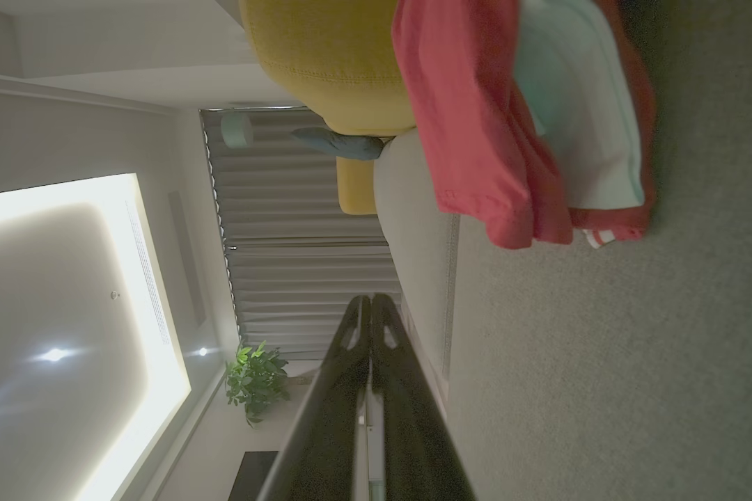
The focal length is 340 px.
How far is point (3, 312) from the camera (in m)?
1.832
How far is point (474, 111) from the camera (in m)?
0.140
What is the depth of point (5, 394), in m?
1.836
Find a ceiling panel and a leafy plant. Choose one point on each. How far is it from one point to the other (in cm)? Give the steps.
Ceiling panel: at (48, 334), depth: about 212.9 cm
Leafy plant: at (257, 379), depth: about 357.9 cm
Gap in the image plane: about 113.3 cm
Depth gap = 357.9 - 212.9 = 145.0 cm
Straight-line distance = sqrt(gap in the image plane^2 + depth gap^2) = sqrt(113.3^2 + 145.0^2) = 184.0 cm
